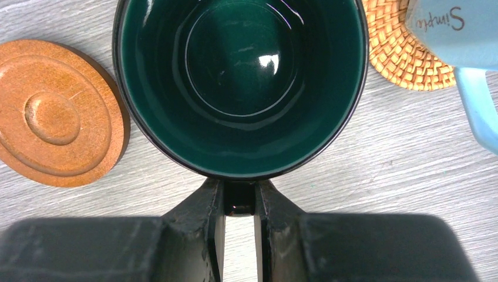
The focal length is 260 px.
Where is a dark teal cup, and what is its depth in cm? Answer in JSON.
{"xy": [241, 70], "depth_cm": 14.6}
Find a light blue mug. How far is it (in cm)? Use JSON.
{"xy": [453, 24], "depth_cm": 11.2}
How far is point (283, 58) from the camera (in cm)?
14.4
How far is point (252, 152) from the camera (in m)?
0.117
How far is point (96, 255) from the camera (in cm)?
3.0
